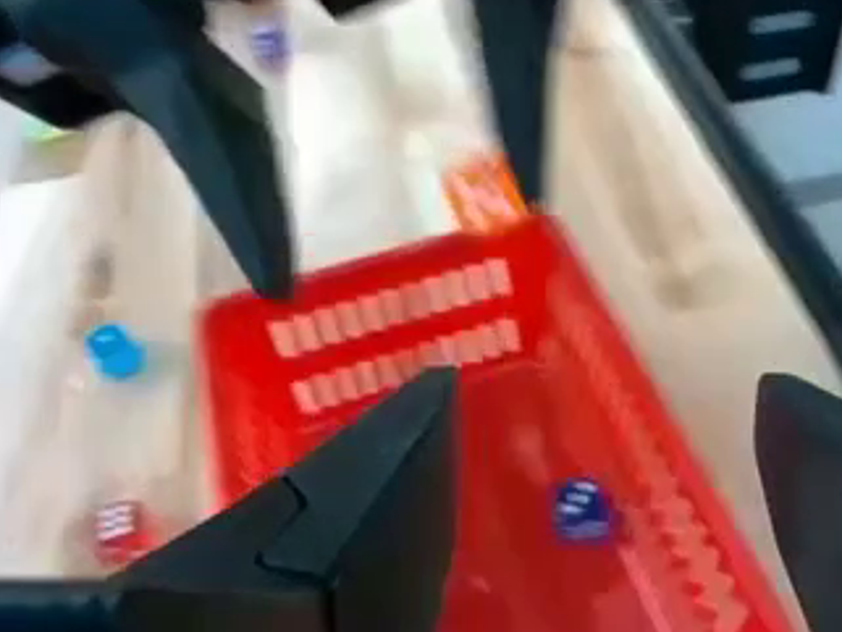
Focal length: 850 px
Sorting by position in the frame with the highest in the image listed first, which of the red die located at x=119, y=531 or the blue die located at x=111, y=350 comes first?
the blue die
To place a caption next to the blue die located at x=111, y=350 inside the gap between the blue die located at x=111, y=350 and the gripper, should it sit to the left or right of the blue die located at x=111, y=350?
right
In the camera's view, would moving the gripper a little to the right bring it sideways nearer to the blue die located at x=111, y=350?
no
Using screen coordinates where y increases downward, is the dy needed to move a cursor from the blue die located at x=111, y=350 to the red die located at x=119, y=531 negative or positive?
positive
